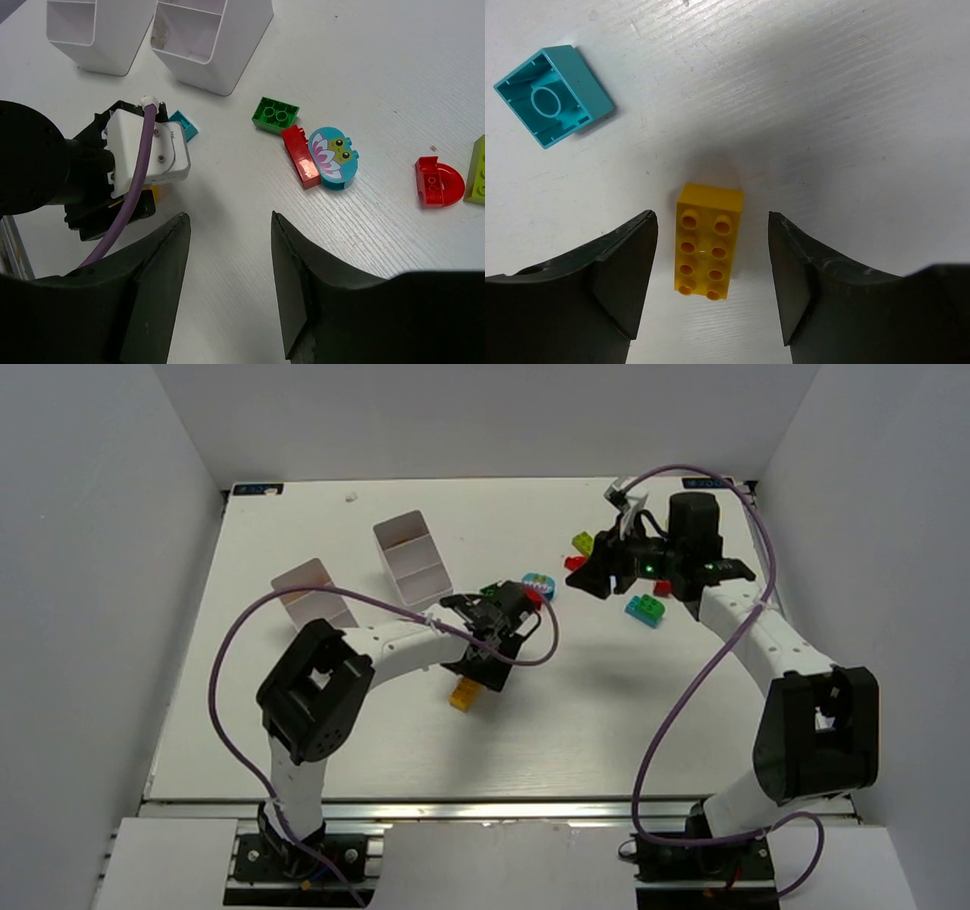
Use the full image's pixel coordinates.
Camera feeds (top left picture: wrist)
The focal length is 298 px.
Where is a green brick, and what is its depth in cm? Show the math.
Location: (276, 114)
Edge pixels: (270, 132), (279, 101)
Apparent span = sqrt((279 - 270)^2 + (132 - 101)^2) = 32 px
True span ≈ 3.7 cm
Distance from the camera = focal length * true span / apparent span = 298 * 3.7 / 32 = 34.5 cm
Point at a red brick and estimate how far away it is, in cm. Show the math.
Location: (300, 155)
Edge pixels: (290, 126), (312, 187)
Apparent span = sqrt((312 - 290)^2 + (187 - 126)^2) = 65 px
True span ≈ 6.9 cm
Distance from the camera = focal length * true span / apparent span = 298 * 6.9 / 65 = 31.6 cm
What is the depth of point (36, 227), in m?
0.424
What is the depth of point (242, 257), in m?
0.330
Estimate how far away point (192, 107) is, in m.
0.403
